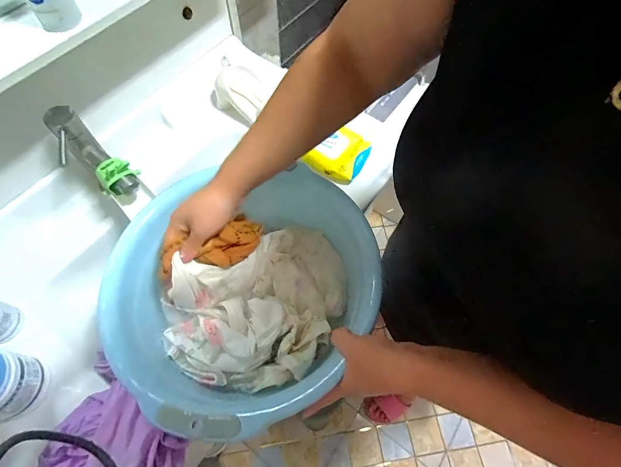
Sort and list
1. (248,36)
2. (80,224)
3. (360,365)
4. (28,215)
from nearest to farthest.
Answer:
(360,365) < (28,215) < (80,224) < (248,36)

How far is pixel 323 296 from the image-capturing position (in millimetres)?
473

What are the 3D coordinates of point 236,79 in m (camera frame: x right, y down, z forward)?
(-0.145, -0.301, 0.663)

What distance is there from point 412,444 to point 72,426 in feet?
3.43

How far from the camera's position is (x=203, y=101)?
0.71m

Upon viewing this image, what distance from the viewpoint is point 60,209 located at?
0.59 metres

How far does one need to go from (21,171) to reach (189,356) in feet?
1.32

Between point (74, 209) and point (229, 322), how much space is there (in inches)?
15.31

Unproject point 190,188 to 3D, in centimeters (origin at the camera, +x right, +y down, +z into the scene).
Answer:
(-17.5, -6.5, 49.3)

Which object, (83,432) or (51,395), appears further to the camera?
(51,395)

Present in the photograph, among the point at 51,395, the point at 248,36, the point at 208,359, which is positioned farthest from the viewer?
the point at 248,36

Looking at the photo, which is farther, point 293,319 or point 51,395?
point 51,395

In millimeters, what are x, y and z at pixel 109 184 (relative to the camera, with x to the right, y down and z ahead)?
(-298, -72, 501)

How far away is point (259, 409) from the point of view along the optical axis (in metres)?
0.35

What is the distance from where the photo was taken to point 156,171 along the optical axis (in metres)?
0.65

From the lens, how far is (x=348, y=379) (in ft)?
1.14

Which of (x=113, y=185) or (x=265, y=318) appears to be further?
(x=113, y=185)

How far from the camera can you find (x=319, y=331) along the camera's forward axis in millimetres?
437

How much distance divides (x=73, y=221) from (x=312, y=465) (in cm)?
101.9

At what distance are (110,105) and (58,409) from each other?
19.74 inches

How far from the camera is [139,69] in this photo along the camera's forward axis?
61.1 cm

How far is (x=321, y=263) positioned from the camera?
487 mm

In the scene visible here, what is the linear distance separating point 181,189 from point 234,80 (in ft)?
0.97
